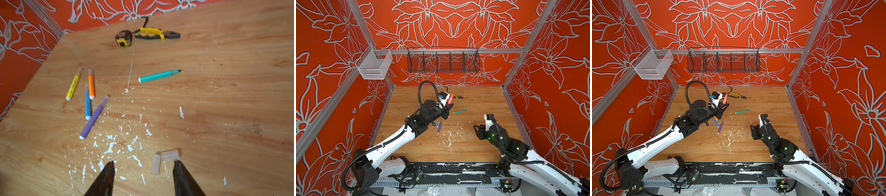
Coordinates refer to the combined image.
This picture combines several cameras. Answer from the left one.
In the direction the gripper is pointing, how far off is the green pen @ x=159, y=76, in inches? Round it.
11 in
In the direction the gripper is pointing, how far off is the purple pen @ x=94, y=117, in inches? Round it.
9 in
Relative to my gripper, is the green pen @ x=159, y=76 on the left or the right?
Right
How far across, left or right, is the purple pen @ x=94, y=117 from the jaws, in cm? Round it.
Left: 14 cm
